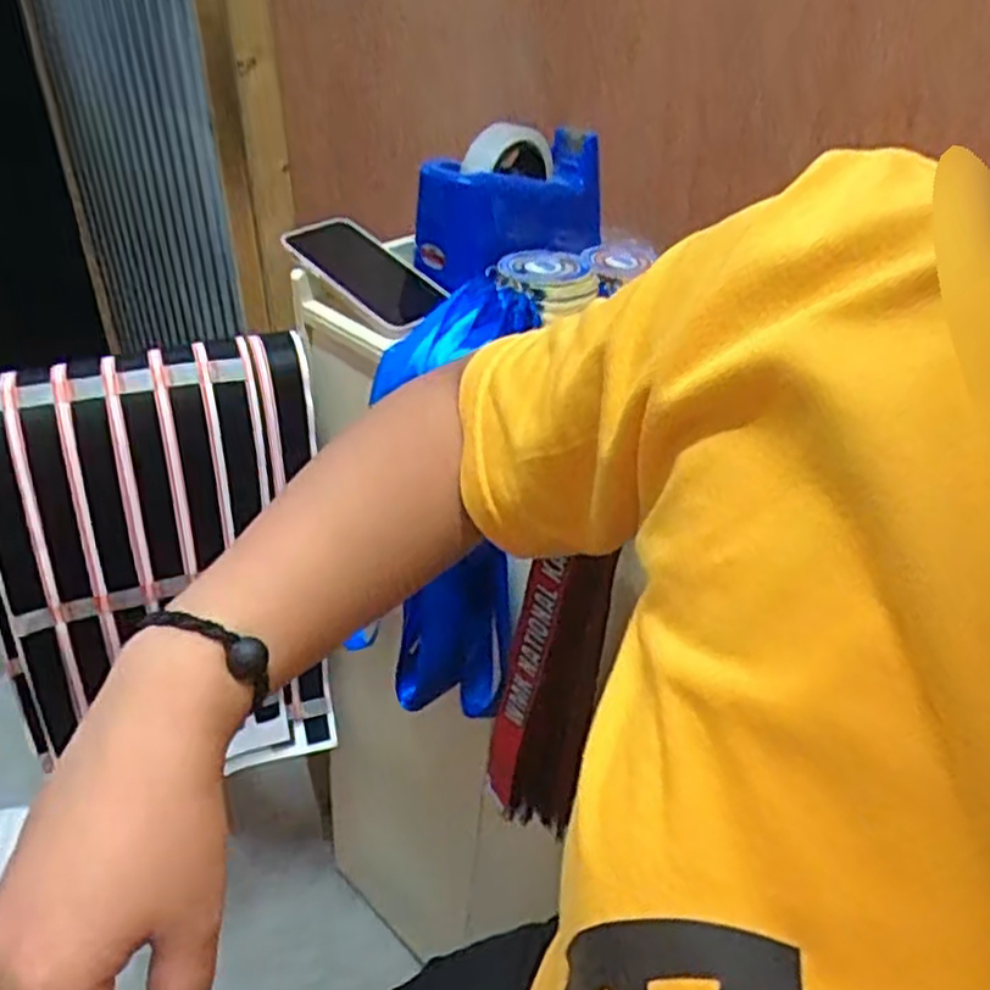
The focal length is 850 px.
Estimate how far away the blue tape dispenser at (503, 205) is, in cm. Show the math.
Endpoints: (414, 233), (600, 187)
True span: about 17.1 cm
Apparent span = sqrt((600 - 414)^2 + (233 - 187)^2) = 192 px
Distance from the camera = focal length * true span / apparent span = 850 * 17.1 / 192 = 75.7 cm
